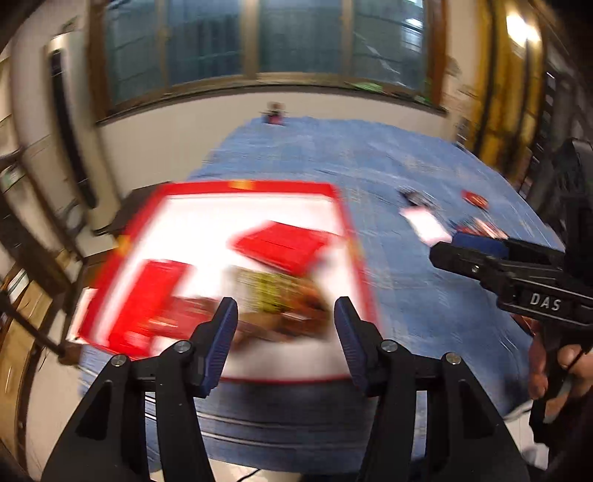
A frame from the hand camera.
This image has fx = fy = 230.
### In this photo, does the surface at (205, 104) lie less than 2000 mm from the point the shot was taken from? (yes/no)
yes

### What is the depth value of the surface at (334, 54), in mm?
1126 mm

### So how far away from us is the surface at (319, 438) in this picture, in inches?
4.5 in

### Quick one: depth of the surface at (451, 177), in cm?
41.8 cm

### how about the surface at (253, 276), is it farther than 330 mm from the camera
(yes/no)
no

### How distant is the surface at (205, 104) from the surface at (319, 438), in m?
1.656 m

